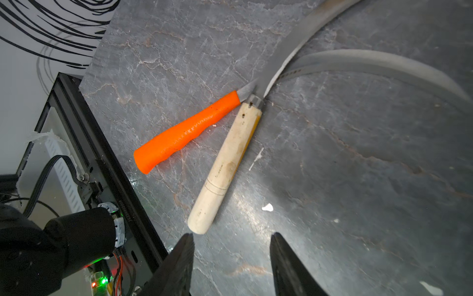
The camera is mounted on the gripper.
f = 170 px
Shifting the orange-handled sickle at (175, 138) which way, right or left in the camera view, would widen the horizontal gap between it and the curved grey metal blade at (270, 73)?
left
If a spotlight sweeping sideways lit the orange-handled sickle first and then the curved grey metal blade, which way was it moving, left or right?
right
